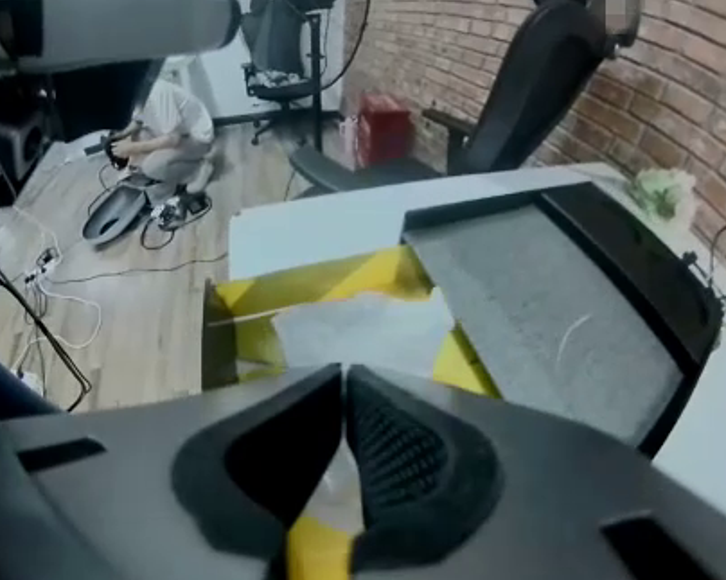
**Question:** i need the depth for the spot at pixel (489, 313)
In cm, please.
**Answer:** 15.9 cm

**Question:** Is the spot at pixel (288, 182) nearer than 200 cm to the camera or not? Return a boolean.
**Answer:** True

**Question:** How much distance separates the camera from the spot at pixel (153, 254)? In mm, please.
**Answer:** 1121 mm

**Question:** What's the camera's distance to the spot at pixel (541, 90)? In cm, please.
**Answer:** 26.2 cm

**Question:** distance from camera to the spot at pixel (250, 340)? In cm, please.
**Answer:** 19.9 cm

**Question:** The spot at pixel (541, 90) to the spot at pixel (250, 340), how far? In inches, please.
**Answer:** 17.6 in

